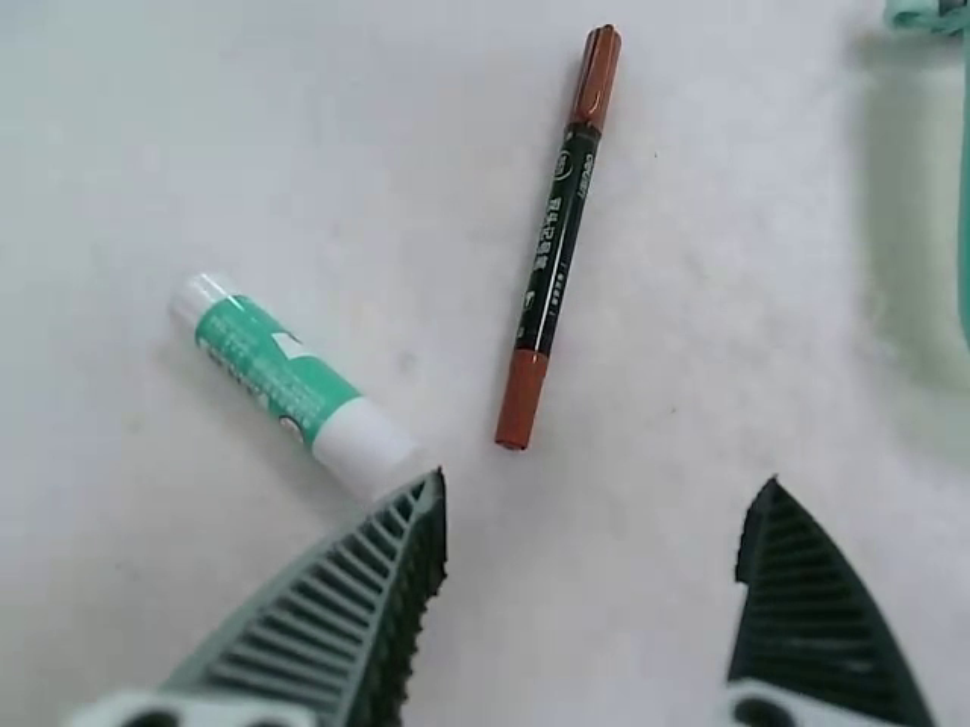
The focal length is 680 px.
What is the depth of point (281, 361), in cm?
17.1
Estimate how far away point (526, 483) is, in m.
0.170
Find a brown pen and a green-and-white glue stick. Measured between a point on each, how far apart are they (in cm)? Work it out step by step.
Brown pen: at (556, 244), depth: about 18.6 cm
Green-and-white glue stick: at (288, 393), depth: about 16.8 cm
Gap in the image plane: about 7.8 cm
Depth gap = 18.6 - 16.8 = 1.8 cm
Total distance = sqrt(gap in the image plane^2 + depth gap^2) = sqrt(7.8^2 + 1.8^2) = 8.0 cm
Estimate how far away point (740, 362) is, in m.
0.177
